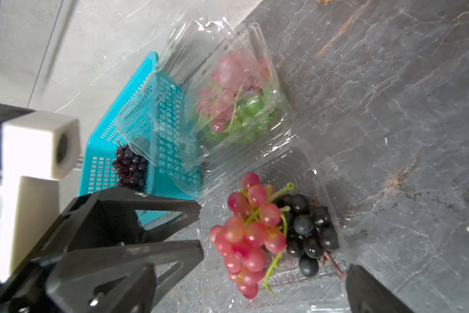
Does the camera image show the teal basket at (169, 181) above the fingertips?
Yes.
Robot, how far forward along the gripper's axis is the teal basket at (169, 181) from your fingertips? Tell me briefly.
Still 17.6 cm.
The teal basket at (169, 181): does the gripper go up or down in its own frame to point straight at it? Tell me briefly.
You'd move down.
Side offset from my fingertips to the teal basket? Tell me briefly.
Should be 11.8 cm left.
